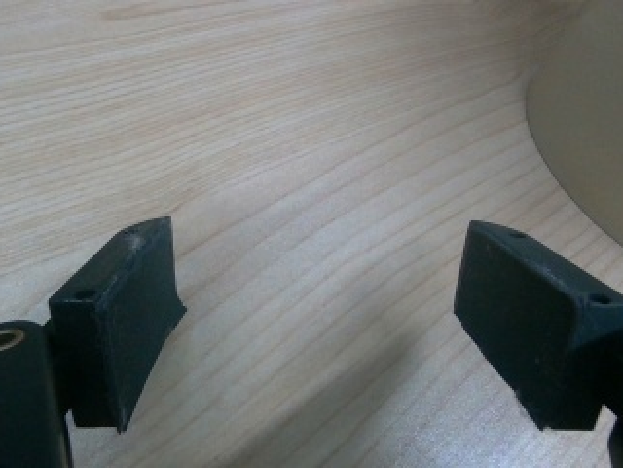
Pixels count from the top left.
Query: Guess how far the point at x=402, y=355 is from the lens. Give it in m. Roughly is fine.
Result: ~0.11 meters.
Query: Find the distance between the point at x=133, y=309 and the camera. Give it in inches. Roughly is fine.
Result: ~3 inches.
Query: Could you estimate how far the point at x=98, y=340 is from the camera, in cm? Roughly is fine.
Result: ~6 centimeters.
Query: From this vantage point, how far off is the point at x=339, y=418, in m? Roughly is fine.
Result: ~0.10 meters.
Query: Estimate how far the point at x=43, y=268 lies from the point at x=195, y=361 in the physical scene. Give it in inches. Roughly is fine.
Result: ~2 inches.
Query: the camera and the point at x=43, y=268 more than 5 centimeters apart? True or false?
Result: True.
